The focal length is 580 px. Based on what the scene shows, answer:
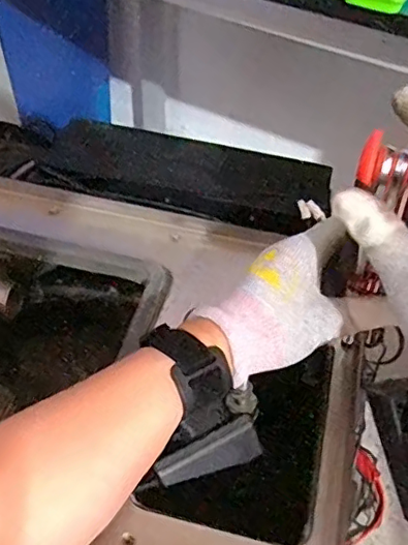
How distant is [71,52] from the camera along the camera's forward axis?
1.25 m

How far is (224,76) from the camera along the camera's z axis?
1364mm

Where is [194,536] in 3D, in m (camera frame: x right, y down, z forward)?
(-0.005, 0.155, 0.335)

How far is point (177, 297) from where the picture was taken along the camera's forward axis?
1.520 ft

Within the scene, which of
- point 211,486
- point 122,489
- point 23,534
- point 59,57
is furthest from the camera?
point 59,57

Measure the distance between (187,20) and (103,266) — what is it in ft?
3.19

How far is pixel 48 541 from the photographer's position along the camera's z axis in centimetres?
28.2

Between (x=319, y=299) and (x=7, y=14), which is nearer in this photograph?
(x=319, y=299)

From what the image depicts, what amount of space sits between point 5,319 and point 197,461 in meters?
0.22

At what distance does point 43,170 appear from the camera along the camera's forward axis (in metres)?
0.57

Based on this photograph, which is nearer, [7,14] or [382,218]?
[382,218]

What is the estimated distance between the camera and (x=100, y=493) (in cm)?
29.9

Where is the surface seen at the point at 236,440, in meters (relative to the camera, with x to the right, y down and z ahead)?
(0.020, 0.105, 0.359)

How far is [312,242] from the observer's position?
0.37 m

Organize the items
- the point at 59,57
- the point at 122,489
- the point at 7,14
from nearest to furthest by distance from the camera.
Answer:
the point at 122,489 < the point at 7,14 < the point at 59,57

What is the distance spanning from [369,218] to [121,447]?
0.18m

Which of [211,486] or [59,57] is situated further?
[59,57]

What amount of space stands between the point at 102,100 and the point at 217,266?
993mm

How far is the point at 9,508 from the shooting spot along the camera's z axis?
10.85 inches

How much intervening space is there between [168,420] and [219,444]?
4.8cm

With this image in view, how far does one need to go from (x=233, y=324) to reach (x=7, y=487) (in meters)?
0.15

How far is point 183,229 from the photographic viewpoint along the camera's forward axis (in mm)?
504

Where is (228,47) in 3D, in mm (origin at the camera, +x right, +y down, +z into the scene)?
(56, -507, 1326)
